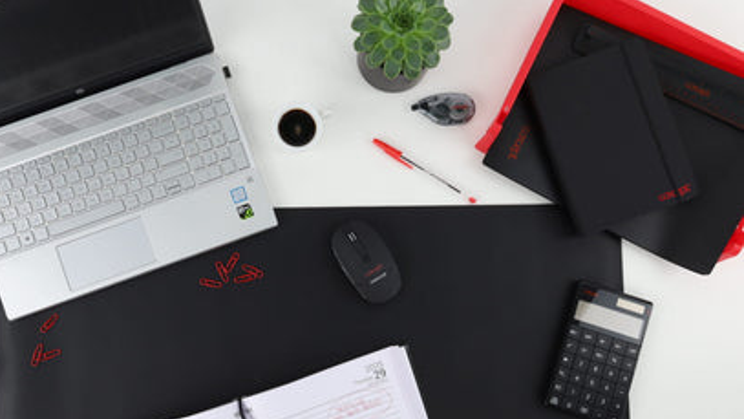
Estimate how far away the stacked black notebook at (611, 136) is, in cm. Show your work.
Edges: (578, 56), (640, 217)
Actual size across the line of sight ≈ 26.0 cm
Apparent size = √((640 − 578)² + (217 − 56)²) = 173 px
Focal length ≈ 600 px
Distance = focal length × actual size / apparent size = 600 × 26.0 / 173 = 90.2 cm
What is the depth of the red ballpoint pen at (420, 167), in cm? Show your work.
Edges: (372, 139), (474, 204)
Actual size across the line of sight ≈ 19.8 cm
Apparent size = √((474 − 372)² + (204 − 139)²) = 121 px
Distance = focal length × actual size / apparent size = 600 × 19.8 / 121 = 98.2 cm
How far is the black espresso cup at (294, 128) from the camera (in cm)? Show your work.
Edges: (276, 128), (317, 128)
Actual size across the line of sight ≈ 6.6 cm
Apparent size = 317 − 276 = 41 px
Distance = focal length × actual size / apparent size = 600 × 6.6 / 41 = 96.6 cm
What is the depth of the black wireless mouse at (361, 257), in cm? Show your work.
Edges: (342, 224), (392, 299)
Actual size across the line of sight ≈ 14.2 cm
Apparent size = √((392 − 342)² + (299 − 224)²) = 90 px
Distance = focal length × actual size / apparent size = 600 × 14.2 / 90 = 94.7 cm
